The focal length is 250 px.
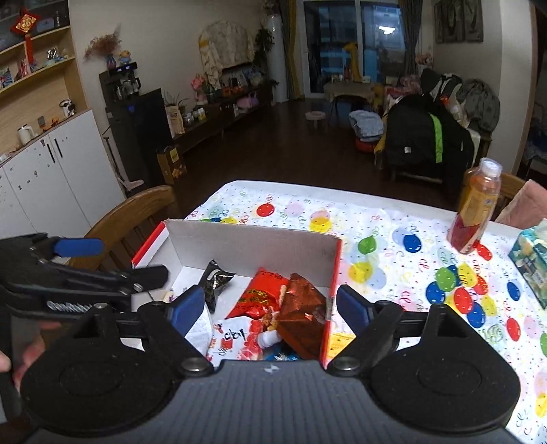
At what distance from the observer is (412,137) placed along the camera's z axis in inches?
58.24

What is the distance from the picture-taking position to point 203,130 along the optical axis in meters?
2.649

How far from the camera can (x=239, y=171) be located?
2257 mm

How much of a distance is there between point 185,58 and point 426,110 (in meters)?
2.579

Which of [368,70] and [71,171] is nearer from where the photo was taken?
[71,171]

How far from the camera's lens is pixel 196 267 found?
17.29 inches

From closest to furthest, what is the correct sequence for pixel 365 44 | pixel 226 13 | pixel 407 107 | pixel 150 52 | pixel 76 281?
pixel 76 281, pixel 407 107, pixel 150 52, pixel 226 13, pixel 365 44

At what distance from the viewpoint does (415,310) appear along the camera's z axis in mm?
323

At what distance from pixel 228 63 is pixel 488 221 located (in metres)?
3.631

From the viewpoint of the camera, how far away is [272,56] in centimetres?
370.7

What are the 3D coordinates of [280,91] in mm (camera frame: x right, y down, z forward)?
(181, -2444, 4101)

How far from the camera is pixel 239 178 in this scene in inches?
84.77

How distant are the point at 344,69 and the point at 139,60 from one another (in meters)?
3.361

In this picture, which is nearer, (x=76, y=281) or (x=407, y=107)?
(x=76, y=281)

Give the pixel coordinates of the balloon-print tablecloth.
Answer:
[393,260]

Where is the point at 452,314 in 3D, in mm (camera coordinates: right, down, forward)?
(68, 32, 74)

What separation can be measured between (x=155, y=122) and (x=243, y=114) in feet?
5.300

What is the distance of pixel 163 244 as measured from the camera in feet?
1.267
